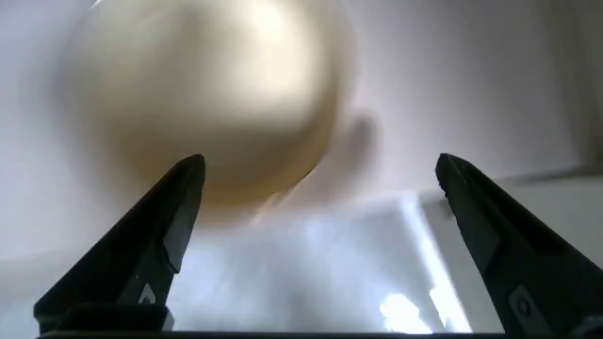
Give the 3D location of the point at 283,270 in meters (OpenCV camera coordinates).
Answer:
(-0.032, 0.190, 0.579)

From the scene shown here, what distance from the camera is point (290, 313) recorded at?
1.886 feet

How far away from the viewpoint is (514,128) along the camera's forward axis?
190mm

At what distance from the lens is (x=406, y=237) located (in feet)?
1.88

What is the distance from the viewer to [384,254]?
57.1cm

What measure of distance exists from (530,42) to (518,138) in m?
0.06

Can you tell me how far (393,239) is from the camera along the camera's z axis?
57.3 centimetres

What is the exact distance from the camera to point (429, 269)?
56.7 cm

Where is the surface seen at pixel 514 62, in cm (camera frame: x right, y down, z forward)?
(13.1, -6.6, 18.7)

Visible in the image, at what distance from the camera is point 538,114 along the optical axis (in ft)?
0.62

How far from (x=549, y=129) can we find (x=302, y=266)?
46.3cm

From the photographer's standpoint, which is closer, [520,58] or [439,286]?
[520,58]

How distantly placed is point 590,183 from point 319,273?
1.484 feet

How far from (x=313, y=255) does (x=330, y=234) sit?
5.0 cm

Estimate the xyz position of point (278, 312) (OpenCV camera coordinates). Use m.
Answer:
(-0.040, 0.267, 0.576)

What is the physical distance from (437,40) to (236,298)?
547 mm

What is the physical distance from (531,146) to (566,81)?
43 millimetres

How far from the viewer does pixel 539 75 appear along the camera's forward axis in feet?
0.61

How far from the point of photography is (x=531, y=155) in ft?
0.63

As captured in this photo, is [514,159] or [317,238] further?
[317,238]

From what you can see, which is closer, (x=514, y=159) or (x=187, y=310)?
(x=514, y=159)
